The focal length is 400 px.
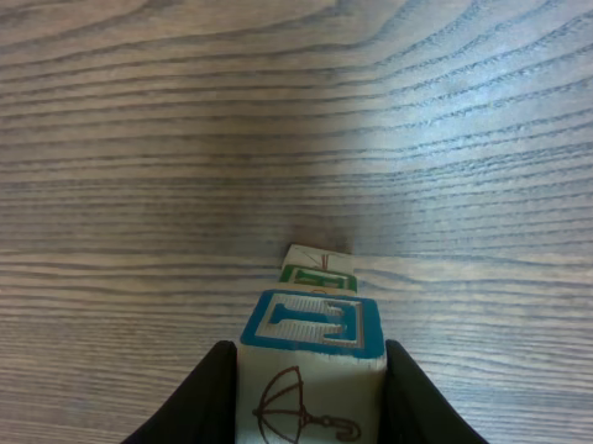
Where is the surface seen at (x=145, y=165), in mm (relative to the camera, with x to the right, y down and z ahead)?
(-75, -28, 200)

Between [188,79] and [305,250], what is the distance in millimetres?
98

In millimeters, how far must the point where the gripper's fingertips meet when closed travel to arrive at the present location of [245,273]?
114

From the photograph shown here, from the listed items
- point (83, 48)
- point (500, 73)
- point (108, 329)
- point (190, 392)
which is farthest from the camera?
point (108, 329)

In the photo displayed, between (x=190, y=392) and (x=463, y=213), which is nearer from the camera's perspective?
(x=190, y=392)

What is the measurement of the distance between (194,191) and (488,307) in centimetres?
15.5

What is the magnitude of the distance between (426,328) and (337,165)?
9.3 centimetres

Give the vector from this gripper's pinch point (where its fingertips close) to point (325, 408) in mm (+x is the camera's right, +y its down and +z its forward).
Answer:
(7, 4, -15)

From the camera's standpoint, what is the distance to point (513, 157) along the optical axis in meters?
0.177

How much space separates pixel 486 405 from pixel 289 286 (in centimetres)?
13.6

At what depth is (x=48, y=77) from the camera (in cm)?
19.6

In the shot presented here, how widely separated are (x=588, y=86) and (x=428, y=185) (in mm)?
76

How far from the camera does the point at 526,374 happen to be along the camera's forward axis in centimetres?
19.9

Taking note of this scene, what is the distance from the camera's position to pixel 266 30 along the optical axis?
0.586ft

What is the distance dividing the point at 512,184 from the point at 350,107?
8.1 centimetres

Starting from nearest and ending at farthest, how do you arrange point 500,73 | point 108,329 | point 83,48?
point 500,73 < point 83,48 < point 108,329

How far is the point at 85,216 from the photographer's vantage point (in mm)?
210

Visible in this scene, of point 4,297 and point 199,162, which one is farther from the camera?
point 4,297

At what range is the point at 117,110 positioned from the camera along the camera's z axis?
0.195 meters

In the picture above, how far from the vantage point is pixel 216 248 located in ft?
0.673

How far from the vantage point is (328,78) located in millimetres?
180

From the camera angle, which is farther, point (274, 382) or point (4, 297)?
point (4, 297)

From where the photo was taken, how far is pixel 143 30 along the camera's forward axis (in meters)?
0.185

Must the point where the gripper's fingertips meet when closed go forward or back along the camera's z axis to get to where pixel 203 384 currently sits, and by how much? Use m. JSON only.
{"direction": "back", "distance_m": 0.024}

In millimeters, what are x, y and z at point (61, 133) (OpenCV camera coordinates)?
(-119, -45, 202)

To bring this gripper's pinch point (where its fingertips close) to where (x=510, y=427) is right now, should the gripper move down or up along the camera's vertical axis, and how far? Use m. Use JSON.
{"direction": "down", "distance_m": 0.073}

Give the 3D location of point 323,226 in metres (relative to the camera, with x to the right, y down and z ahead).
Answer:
(0.013, 0.002, 0.195)
